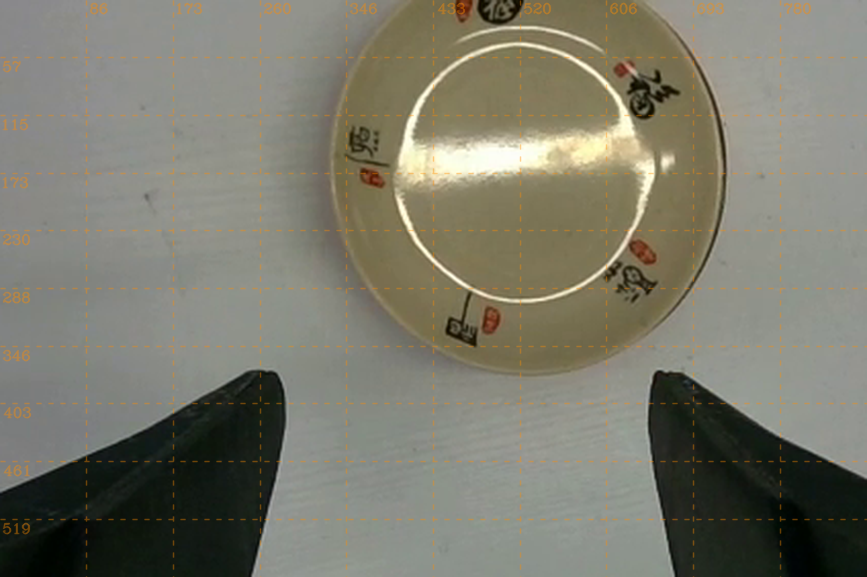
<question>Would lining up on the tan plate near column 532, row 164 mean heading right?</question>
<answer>yes</answer>
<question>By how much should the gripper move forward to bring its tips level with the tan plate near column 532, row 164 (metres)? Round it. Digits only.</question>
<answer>0.15</answer>
